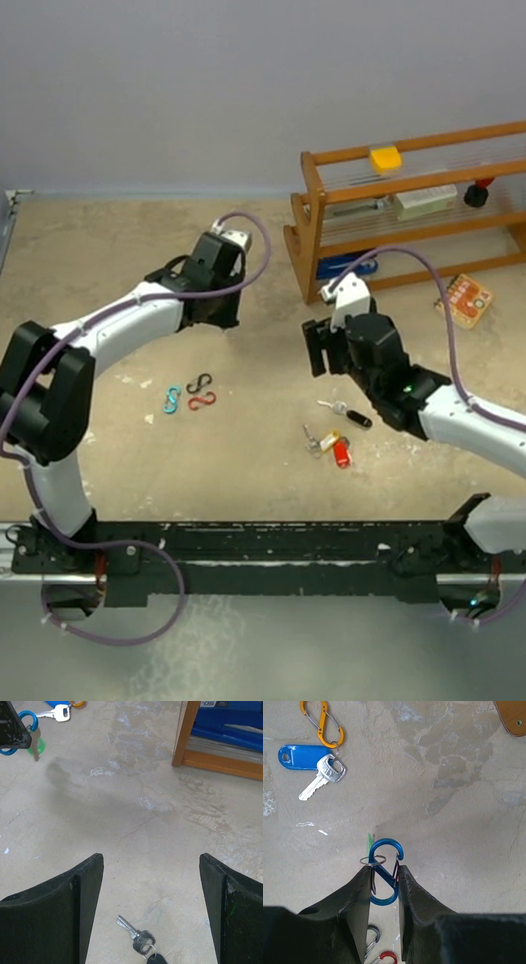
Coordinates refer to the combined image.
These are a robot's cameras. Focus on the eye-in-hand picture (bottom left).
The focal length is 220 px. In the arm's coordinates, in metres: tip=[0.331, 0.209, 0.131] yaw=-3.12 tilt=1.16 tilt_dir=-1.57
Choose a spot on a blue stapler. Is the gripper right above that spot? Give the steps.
Blue stapler: pixel (247, 723)
Where the gripper would land: (148, 873)
Offset right in the image: about 0.123 m
Offset up in the image: about 0.178 m
Image right, in the arm's axes = (cos(yaw), sin(yaw)) = (cos(-3.12), sin(-3.12)) = (-1.000, -0.022)
Image up, in the arm's axes = (-sin(yaw), cos(yaw)) = (0.022, -1.000)
Move = offset right * image right + offset up * image up = 0.123 * (-1.000, -0.022) + 0.178 * (0.022, -1.000) = (-0.119, -0.181) m
New position = tip + move = (0.331, 0.209) + (-0.119, -0.181) = (0.212, 0.028) m
Length of the move = sqrt((-0.119)^2 + (-0.181)^2) = 0.217 m
Lined up (within 0.02 m)? 0.217 >= 0.02, so no
